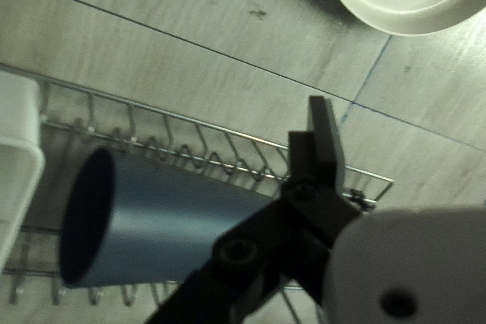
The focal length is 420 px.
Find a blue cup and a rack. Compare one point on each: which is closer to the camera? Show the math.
Blue cup: pixel (149, 214), depth: about 25.9 cm
Rack: pixel (93, 119), depth: about 30.3 cm
Depths: 25.9 < 30.3
Closer: blue cup
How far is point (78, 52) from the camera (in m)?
0.280
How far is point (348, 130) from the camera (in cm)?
41.1
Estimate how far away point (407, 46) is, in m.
0.396
